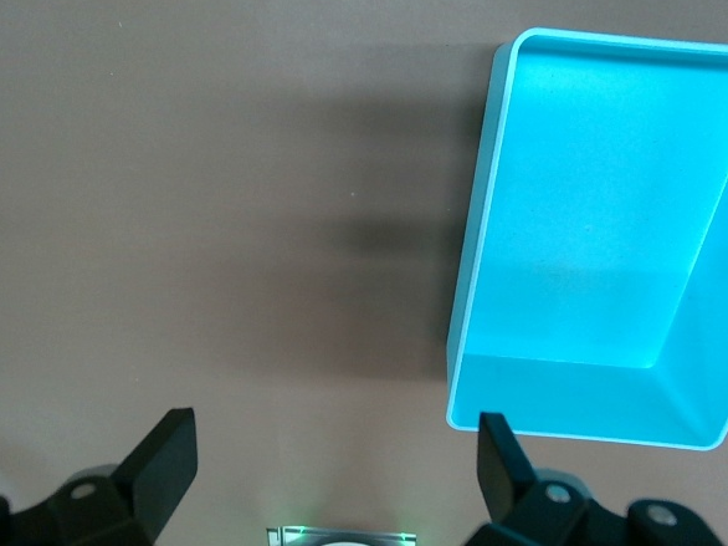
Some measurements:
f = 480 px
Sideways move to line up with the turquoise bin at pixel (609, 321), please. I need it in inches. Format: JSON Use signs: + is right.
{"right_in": 9.8}
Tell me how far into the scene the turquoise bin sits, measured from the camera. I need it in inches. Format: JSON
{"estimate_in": 18.8}
